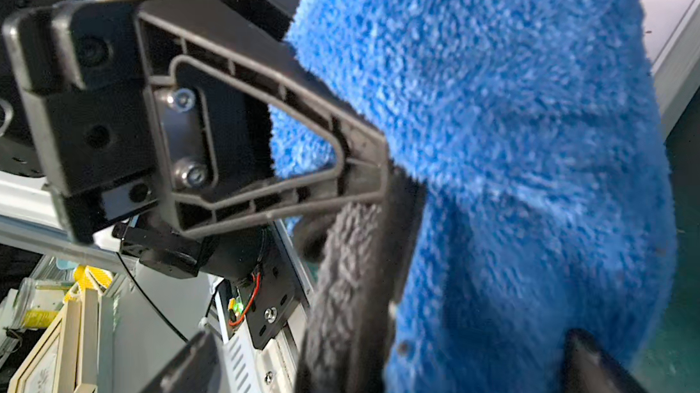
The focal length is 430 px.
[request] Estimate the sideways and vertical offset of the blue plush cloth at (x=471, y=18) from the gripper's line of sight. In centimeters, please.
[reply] right: 1.7; up: 7.0
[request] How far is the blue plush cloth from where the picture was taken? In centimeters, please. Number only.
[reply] 8.0
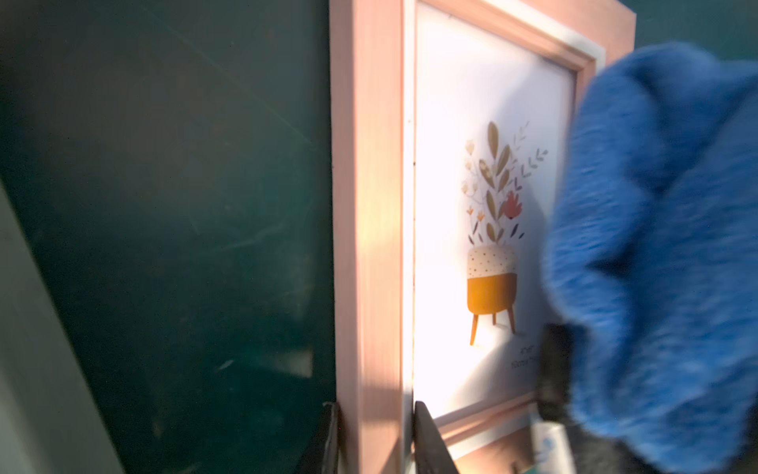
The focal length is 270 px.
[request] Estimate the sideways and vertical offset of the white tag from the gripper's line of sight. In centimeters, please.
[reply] right: 7.2; down: 3.2
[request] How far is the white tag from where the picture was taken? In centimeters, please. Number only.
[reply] 10.6
